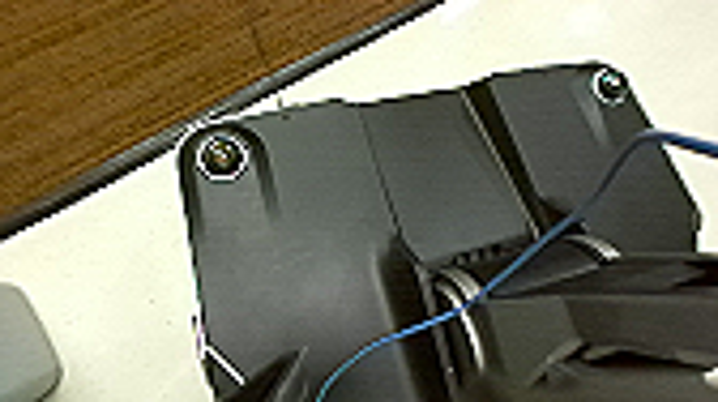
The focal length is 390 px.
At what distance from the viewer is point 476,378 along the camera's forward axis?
12.77 inches

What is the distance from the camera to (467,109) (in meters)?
0.563

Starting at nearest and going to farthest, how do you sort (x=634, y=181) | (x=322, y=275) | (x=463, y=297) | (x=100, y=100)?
1. (x=463, y=297)
2. (x=322, y=275)
3. (x=634, y=181)
4. (x=100, y=100)

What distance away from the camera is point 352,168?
0.464 meters

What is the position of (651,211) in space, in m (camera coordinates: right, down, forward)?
(0.405, 0.015, 0.536)

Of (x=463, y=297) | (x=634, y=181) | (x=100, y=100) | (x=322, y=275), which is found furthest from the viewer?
(x=100, y=100)

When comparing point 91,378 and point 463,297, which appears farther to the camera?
point 91,378

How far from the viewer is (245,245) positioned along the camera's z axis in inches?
16.67

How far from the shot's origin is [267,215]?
435 millimetres

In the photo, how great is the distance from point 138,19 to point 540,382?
834 mm

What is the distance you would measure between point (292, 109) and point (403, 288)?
0.250 meters

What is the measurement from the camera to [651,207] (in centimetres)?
53.8

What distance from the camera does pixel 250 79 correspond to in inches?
29.04

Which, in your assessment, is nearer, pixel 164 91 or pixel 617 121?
pixel 617 121

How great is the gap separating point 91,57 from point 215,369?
2.030 ft

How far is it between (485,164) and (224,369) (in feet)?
1.332

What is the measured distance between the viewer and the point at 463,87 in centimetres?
57.2

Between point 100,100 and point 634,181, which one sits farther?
point 100,100

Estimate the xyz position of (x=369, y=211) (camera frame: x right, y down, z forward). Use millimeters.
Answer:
(12, 12, 450)

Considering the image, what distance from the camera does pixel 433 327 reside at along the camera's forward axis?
367 mm

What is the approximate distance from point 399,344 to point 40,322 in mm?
559

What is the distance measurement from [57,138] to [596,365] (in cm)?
80.0

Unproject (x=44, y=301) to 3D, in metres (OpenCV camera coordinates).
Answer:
(-0.481, 0.154, 0.593)
